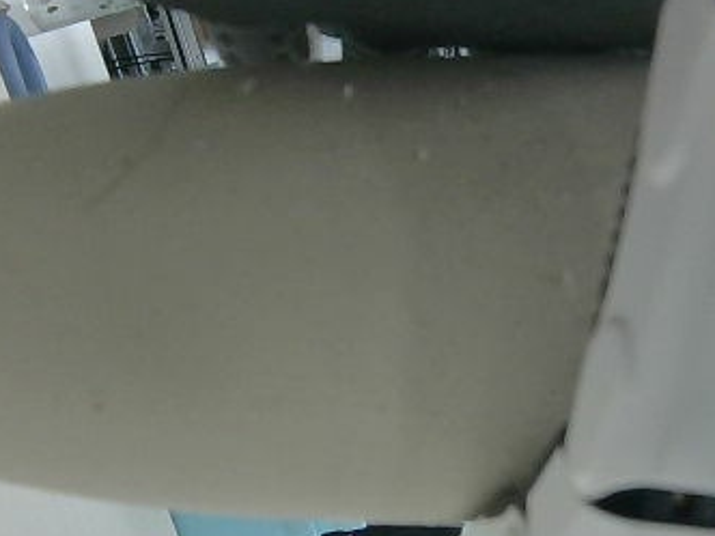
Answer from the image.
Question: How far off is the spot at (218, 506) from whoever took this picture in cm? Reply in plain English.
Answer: Its depth is about 14.5 cm.

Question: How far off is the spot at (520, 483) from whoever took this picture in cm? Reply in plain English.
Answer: Its depth is about 13.1 cm.

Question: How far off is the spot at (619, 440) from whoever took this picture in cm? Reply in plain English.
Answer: Its depth is about 11.0 cm.

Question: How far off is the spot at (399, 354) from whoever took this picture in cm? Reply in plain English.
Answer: Its depth is about 12.6 cm.

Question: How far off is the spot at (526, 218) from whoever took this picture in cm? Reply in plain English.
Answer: Its depth is about 12.4 cm.

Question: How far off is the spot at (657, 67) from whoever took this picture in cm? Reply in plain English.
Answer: Its depth is about 10.1 cm.

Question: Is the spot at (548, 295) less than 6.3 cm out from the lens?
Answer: no

